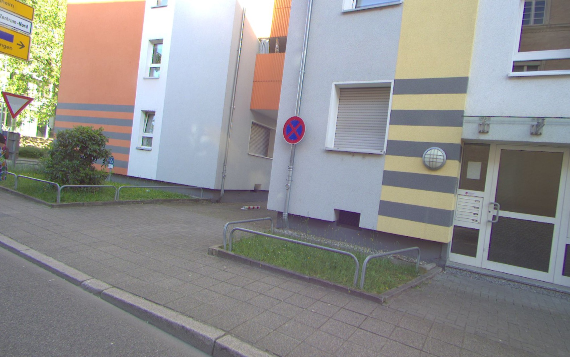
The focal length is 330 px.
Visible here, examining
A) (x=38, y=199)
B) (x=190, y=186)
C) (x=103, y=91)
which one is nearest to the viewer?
(x=38, y=199)

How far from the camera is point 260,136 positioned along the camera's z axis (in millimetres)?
14855

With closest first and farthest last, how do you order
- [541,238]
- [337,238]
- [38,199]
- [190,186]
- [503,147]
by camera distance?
1. [541,238]
2. [503,147]
3. [337,238]
4. [38,199]
5. [190,186]

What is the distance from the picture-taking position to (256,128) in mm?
14532

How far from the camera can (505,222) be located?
18.1 feet

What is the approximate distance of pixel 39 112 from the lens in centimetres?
3398

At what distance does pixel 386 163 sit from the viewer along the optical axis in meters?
6.23

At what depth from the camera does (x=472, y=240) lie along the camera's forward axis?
228 inches

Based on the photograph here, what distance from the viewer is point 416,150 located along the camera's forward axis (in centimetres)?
595

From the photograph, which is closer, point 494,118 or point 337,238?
point 494,118

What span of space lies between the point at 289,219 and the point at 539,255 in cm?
464

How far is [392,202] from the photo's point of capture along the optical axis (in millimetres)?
6140

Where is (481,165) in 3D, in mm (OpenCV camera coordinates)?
(3526, -215, 5811)

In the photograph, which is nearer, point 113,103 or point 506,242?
point 506,242

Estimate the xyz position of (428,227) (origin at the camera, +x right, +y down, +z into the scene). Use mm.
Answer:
(2564, 844, 5785)

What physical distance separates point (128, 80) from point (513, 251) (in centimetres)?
1459

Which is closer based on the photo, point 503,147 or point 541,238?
point 541,238

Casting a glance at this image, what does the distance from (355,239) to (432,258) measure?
147 centimetres

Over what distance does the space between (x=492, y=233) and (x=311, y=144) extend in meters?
3.74

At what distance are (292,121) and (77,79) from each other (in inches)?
530

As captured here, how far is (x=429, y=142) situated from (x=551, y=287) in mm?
2867

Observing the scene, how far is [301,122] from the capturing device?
277 inches

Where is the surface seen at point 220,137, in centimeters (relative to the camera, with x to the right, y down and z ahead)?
(-231, -140, 1194)
